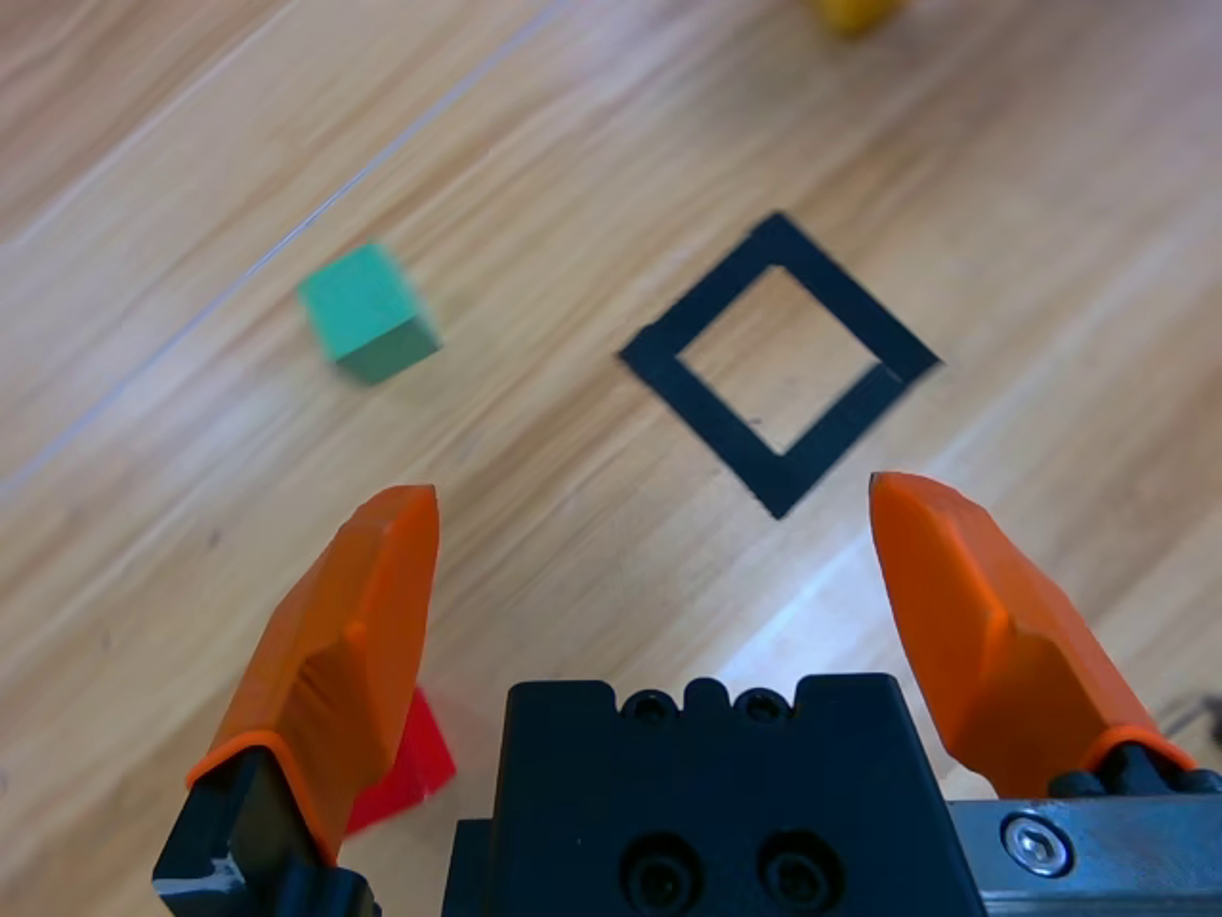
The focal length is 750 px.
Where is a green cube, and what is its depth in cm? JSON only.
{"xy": [371, 323], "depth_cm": 30.7}
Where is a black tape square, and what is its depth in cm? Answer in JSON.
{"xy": [778, 478], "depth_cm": 32.5}
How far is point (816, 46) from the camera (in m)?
0.357
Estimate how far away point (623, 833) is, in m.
0.065
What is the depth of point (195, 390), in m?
0.352
